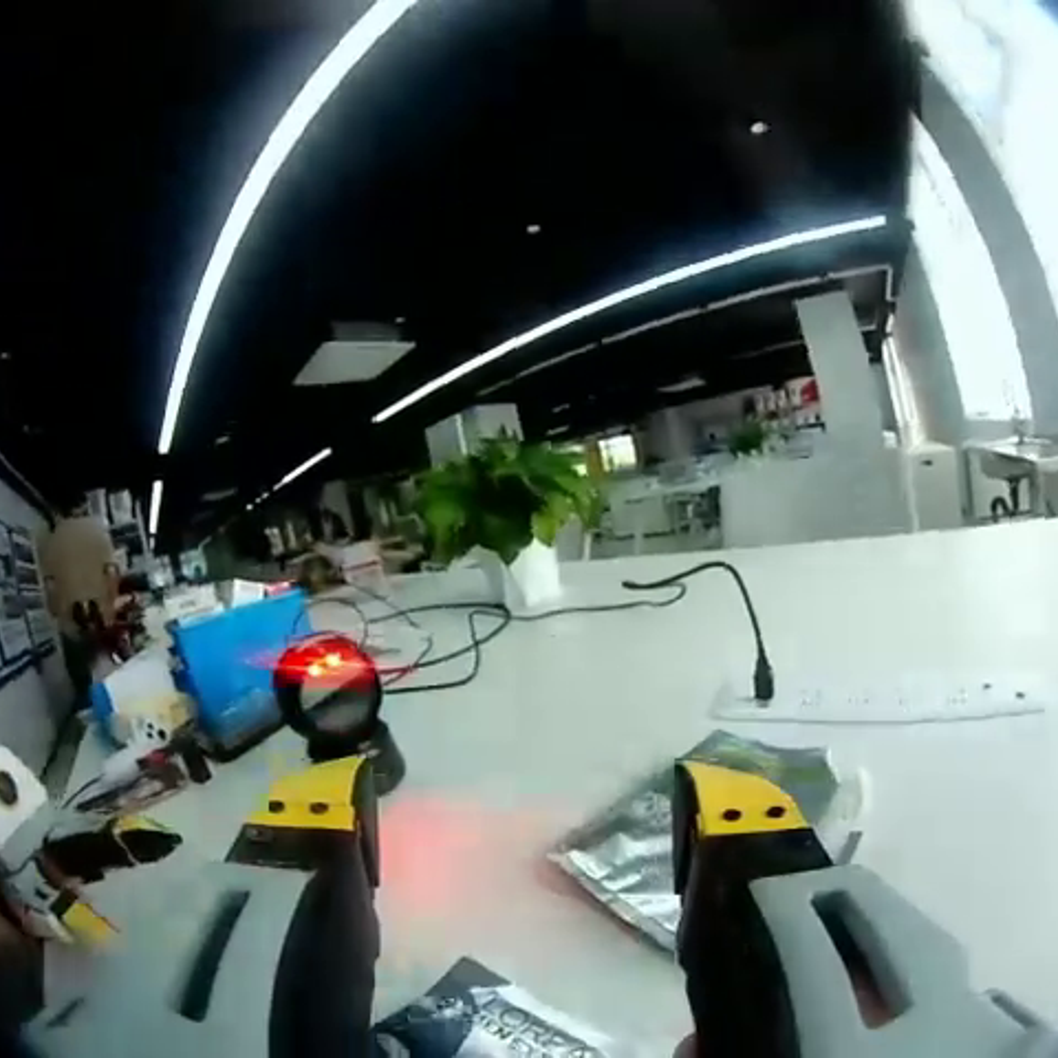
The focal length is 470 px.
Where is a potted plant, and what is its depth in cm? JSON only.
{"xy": [499, 505], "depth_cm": 75.6}
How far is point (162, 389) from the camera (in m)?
2.98
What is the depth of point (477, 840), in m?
0.26
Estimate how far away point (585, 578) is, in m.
0.97
